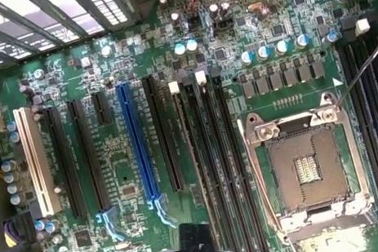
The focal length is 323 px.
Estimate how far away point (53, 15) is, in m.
0.199
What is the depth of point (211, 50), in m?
0.244
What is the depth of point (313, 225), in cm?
23.5
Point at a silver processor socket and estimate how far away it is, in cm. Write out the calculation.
Pixel: (308, 166)
Endpoints: (292, 115), (325, 224)
Size in pixels = sqrt((325 - 292)^2 + (224 - 115)^2) = 114 px
True size: about 8.4 cm
Depth = focal length * true size / size in pixels = 323 * 8.4 / 114 = 23.8 cm
